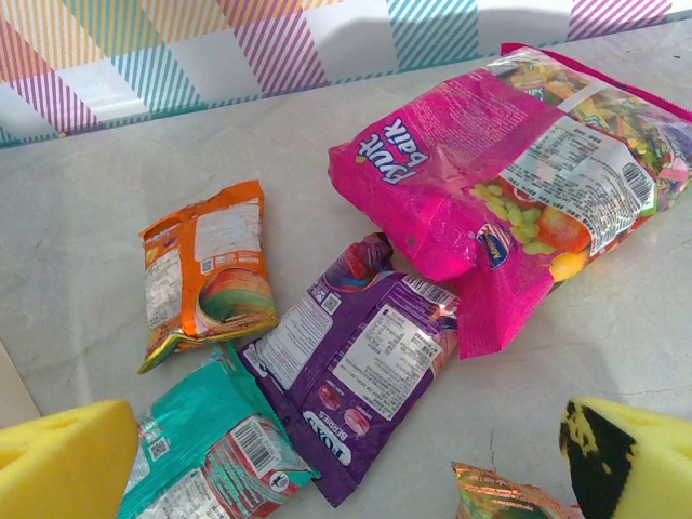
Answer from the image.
the pink packet near (x=515, y=173) distance to camera: 30.0cm
the teal packet near (x=217, y=458) left-right relation to gripper: Left
the purple packet near (x=349, y=359) offset from fingertips along pointing direction: 15.7cm
the pink packet near (x=515, y=173) horizontal side vs hand: Right
the orange packet near (x=208, y=289) approach depth from the fingertips: 22.8cm
